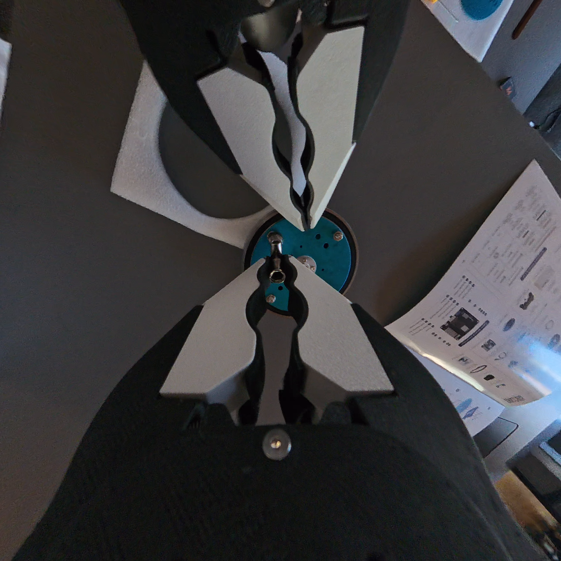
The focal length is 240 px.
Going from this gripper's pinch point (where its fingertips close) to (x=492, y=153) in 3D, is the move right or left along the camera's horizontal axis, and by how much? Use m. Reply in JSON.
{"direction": "right", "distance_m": 0.182}

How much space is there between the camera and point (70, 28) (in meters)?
0.132

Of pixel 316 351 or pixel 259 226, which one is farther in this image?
pixel 259 226

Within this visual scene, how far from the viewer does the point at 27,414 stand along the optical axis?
22.5 cm

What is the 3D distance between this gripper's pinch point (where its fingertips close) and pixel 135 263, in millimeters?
119

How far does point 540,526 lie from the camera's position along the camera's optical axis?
3598 millimetres

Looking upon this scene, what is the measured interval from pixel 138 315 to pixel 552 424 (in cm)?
189.1

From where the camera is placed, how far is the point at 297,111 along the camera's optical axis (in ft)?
0.326

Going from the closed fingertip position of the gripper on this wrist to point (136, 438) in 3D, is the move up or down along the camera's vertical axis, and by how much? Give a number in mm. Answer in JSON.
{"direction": "down", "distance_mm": 50}

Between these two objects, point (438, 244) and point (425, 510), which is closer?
point (425, 510)

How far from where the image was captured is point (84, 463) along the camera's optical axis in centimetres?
5.1

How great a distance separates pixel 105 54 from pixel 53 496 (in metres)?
0.437

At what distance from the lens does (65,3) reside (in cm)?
12.8

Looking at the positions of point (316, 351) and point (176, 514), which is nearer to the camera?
point (176, 514)

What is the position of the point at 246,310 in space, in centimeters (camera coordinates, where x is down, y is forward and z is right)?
(1.2, 9.3, -1.3)

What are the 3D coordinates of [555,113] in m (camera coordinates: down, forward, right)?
(-0.938, 1.325, 1.547)

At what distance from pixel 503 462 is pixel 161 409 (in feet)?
2.130

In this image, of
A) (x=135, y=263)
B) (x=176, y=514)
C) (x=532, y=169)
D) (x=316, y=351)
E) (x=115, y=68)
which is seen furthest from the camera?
(x=532, y=169)

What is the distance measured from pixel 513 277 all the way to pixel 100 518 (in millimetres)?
346

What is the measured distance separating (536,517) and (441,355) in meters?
5.944

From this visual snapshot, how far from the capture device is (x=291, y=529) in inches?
1.56

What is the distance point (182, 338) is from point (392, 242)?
0.202 metres

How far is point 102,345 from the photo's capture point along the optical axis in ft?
0.689

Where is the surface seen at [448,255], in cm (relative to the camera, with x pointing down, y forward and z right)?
(-2.5, 23.4, 16.7)

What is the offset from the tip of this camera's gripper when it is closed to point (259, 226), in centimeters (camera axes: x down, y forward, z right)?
(-2.6, 1.7, -1.3)

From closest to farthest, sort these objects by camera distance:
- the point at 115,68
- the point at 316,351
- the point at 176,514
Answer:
the point at 176,514 → the point at 316,351 → the point at 115,68

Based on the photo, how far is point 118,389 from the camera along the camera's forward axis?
0.065 metres
